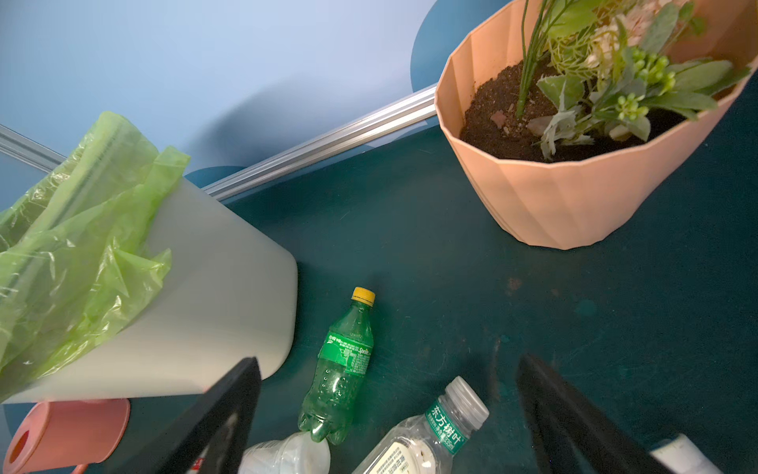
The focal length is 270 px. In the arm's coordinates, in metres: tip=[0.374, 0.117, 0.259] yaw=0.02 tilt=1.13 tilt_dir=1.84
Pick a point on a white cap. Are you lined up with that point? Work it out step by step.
White cap: at (462, 394)
Where the gripper would land if lowered straight down: (485, 395)
Error right in the picture ~ -0.015 m
Error up in the picture ~ 0.000 m
Picture right, in the arm's axes = (cos(yaw), sin(yaw)) = (cos(0.02), sin(0.02)) = (1.000, 0.020)
Picture up, in the arm's axes = (-sin(yaw), cos(yaw)) = (-0.020, 1.000)
Move = error right * picture right + error up * picture up = -0.015 * (1.000, 0.020) + 0.000 * (-0.020, 1.000) = (-0.015, 0.000) m
Target = tip + move = (0.374, 0.117) + (-0.015, 0.000) = (0.359, 0.117) m
Length of the move = sqrt((-0.015)**2 + 0.000**2) = 0.015 m
Lined up (within 0.02 m)? 0.015 < 0.02, so yes
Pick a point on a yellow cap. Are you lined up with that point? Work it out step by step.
Yellow cap: at (361, 295)
Where the gripper would land if lowered straight down: (485, 395)
Error right in the picture ~ -0.128 m
Error up in the picture ~ 0.109 m
Picture right, in the arm's axes = (cos(yaw), sin(yaw)) = (cos(0.02), sin(0.02)) = (1.000, 0.020)
Picture up, in the arm's axes = (-sin(yaw), cos(yaw)) = (-0.020, 1.000)
Move = error right * picture right + error up * picture up = -0.128 * (1.000, 0.020) + 0.109 * (-0.020, 1.000) = (-0.130, 0.106) m
Target = tip + move = (0.374, 0.117) + (-0.130, 0.106) = (0.244, 0.223) m
Length of the move = sqrt((-0.130)**2 + 0.106**2) = 0.168 m
Lined up (within 0.02 m)? 0.168 >= 0.02, so no
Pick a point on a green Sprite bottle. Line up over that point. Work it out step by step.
Green Sprite bottle: at (325, 418)
Where the gripper would land if lowered straight down: (485, 395)
Error right in the picture ~ -0.165 m
Error up in the picture ~ -0.018 m
Picture right, in the arm's axes = (cos(yaw), sin(yaw)) = (cos(0.02), sin(0.02)) = (1.000, 0.020)
Picture up, in the arm's axes = (-sin(yaw), cos(yaw)) = (-0.020, 1.000)
Move = error right * picture right + error up * picture up = -0.165 * (1.000, 0.020) + (-0.018) * (-0.020, 1.000) = (-0.165, -0.021) m
Target = tip + move = (0.374, 0.117) + (-0.165, -0.021) = (0.209, 0.096) m
Length of the move = sqrt((-0.165)**2 + (-0.021)**2) = 0.166 m
Lined up to begin with (within 0.02 m)? 0.166 >= 0.02, so no
